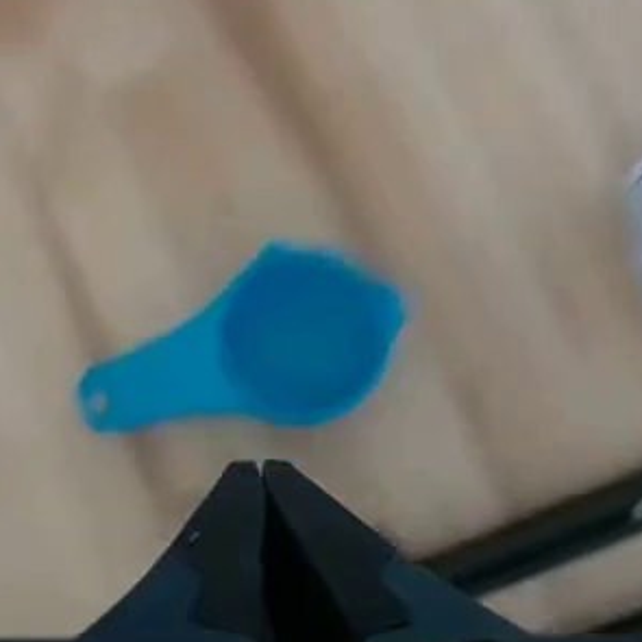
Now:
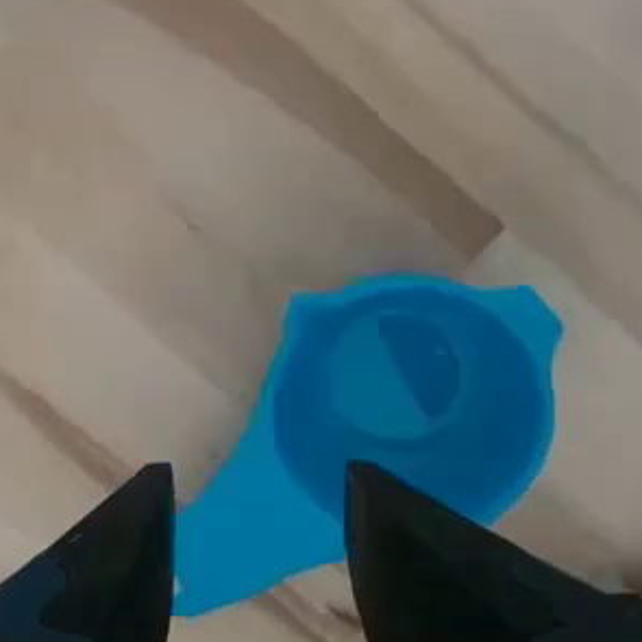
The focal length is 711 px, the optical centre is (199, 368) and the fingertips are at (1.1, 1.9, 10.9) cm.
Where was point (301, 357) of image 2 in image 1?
[258, 276]
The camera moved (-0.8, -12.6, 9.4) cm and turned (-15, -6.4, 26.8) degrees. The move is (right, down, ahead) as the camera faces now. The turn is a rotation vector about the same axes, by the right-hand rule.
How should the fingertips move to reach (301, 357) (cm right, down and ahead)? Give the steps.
In image 1: (258, 276)
Lens distortion: small
Corrected for the turn = (258, 276) rotated by (15, 6.4, -26.8) degrees = (246, 42)
Parallax in y = 42 - 357 = -315 px
Pixels from centre = 42 - 368 = -326 px
Depth = (focal length * move down - pixels from centre * move ahead) / parallax = (711 * (-12.6) - (-326) * 9.4) / (-315) = (-8958.6 - (-3064.4)) / (-315) = -5894.2 / (-315) = 18.7 cm
Right of the camera = (x - centre x) * depth / focal length = (301 - 199) * 18.7 / 711 = 2.7 cm
Down from the camera = (y - centre y) * depth / focal length = (357 - 368) * 18.7 / 711 = -0.3 cm
From the fingertips = (right, down, depth) - fingertips = (2.7, -0.3, 18.7) - (1.1, 1.9, 10.9) = (1.6, -2.2, 7.8) cm
Would closing now pinch that exact spot? no
